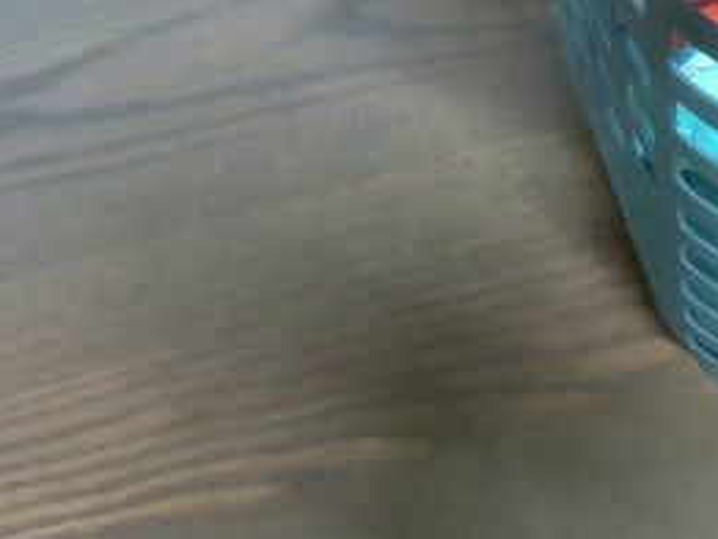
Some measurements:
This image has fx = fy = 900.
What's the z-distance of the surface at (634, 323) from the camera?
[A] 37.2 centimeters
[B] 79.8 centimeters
[A] 37.2 centimeters
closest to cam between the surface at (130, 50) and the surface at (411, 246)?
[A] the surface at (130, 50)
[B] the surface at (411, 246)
[B] the surface at (411, 246)
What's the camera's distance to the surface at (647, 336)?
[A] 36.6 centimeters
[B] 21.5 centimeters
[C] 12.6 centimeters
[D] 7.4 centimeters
[A] 36.6 centimeters
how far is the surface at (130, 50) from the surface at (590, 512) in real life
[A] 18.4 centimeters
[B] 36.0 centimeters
[B] 36.0 centimeters
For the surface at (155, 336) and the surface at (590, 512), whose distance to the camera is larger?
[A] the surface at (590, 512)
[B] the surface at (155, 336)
[B] the surface at (155, 336)
